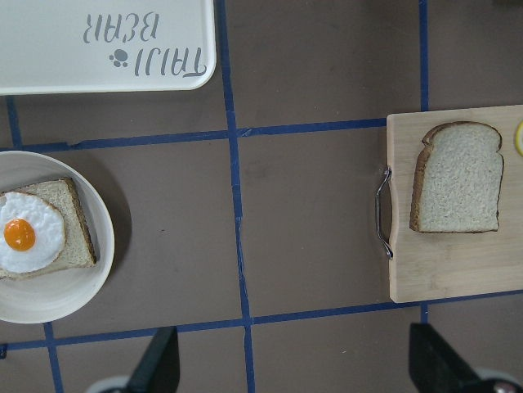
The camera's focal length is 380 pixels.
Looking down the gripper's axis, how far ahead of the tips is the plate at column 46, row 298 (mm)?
283
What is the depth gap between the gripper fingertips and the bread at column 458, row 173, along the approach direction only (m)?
0.302
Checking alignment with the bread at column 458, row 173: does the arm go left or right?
right
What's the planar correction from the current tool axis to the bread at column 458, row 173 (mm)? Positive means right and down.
221, -52
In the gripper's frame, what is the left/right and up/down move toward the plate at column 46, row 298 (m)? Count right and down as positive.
-0.272, 0.096
